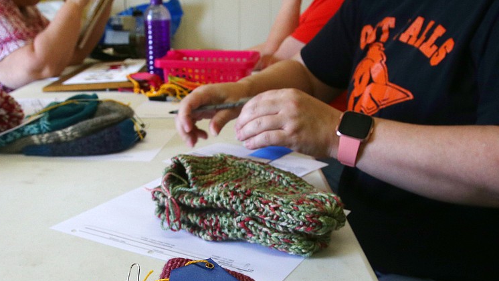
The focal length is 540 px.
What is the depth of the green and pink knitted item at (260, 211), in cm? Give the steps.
Opposite edges: (154, 188), (346, 220)
True size: about 26.3 cm
Size in the image = sqrt((346 - 154)^2 + (220 - 188)^2) = 195 px
Distance = focal length * true size / size in the image = 540 * 26.3 / 195 = 72.8 cm
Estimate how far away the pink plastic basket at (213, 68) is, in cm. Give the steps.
Opposite edges: (155, 63), (256, 65)
True size: about 32.0 cm
Size in the image = sqrt((256 - 155)^2 + (65 - 63)^2) = 101 px
Distance = focal length * true size / size in the image = 540 * 32.0 / 101 = 171.1 cm
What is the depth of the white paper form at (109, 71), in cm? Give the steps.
Opposite edges: (66, 80), (140, 70)
True size: about 27.7 cm
Size in the image = sqrt((140 - 66)^2 + (80 - 70)^2) = 75 px
Distance = focal length * true size / size in the image = 540 * 27.7 / 75 = 199.4 cm
